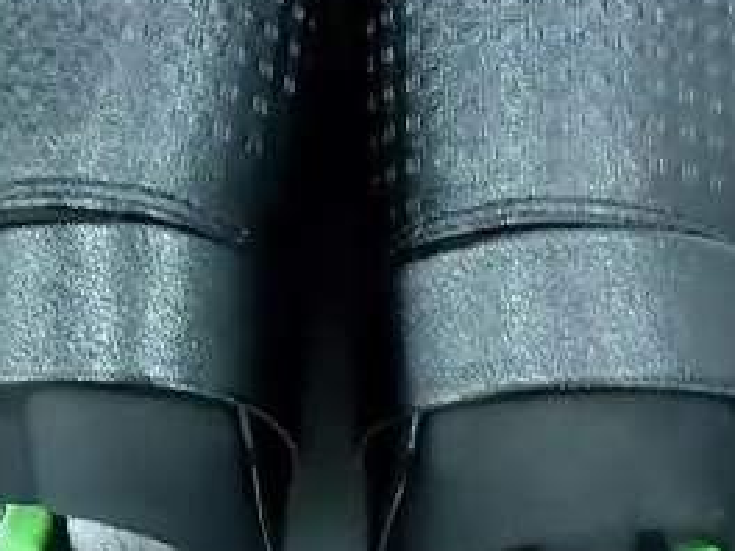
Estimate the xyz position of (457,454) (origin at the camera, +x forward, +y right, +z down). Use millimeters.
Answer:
(114, 10, 21)

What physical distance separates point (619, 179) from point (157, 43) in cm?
5.9

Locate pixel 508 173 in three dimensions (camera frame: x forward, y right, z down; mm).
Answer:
(116, 16, -12)

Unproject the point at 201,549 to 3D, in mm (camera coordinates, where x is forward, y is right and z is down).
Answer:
(113, -19, 32)

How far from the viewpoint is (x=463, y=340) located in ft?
0.378

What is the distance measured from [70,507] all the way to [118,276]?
0.088ft

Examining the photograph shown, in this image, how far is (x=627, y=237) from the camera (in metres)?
0.112

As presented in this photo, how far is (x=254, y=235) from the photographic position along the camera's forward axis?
12.4 cm

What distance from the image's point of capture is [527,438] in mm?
110

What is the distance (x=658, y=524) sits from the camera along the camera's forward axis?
10.6 centimetres

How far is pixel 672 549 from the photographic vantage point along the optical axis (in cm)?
10.8

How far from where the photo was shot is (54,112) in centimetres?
11.5

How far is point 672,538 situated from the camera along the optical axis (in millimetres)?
109

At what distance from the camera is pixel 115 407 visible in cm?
11.0

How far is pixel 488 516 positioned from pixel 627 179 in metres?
0.041

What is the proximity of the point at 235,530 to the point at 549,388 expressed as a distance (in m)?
0.040

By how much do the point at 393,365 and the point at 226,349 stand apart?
0.021 m

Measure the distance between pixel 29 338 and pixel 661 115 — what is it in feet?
0.255
